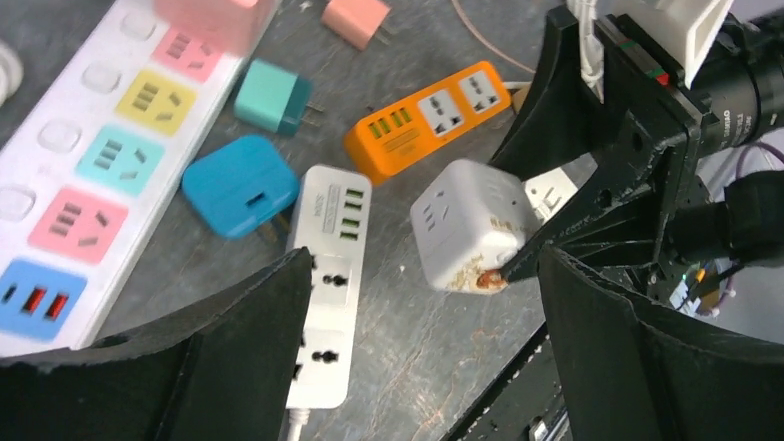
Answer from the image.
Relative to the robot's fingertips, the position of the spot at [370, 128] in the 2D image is higher.
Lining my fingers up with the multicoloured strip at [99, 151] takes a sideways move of 18.7 cm left.
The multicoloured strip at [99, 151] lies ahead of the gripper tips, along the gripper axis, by 9.9 cm.
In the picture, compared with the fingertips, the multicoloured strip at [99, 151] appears higher.
